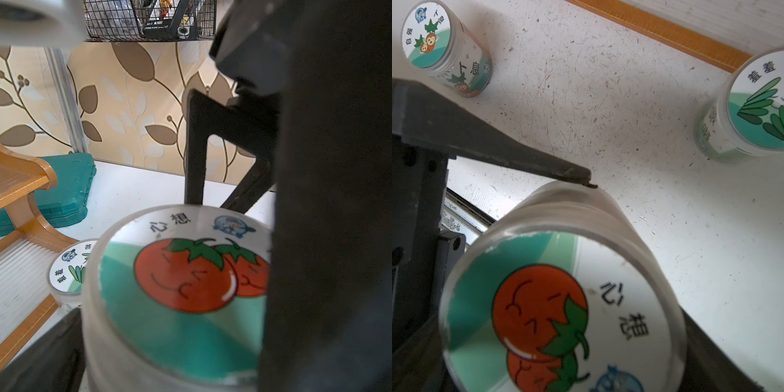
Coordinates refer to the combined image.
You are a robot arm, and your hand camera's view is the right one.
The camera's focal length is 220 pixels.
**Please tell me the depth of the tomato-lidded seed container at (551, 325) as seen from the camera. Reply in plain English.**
The camera sees the tomato-lidded seed container at (551, 325) at a depth of 5.8 cm.

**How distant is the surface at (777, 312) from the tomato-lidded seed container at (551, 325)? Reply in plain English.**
The direct distance between the tomato-lidded seed container at (551, 325) and the surface at (777, 312) works out to 34.1 cm.

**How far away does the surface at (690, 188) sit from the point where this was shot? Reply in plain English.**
Seen from the camera, the surface at (690, 188) lies at a depth of 30.1 cm.

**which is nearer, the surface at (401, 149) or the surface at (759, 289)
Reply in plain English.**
Comparing how far the surface at (401, 149) and the surface at (759, 289) are from the camera, the nearer is the surface at (401, 149).

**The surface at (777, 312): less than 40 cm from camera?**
yep

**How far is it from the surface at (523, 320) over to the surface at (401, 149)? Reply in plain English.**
Measured in 3D, the distance from the surface at (523, 320) to the surface at (401, 149) is 7.5 cm.

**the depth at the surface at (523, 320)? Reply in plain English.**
In camera coordinates, the surface at (523, 320) has a depth of 5.8 cm.

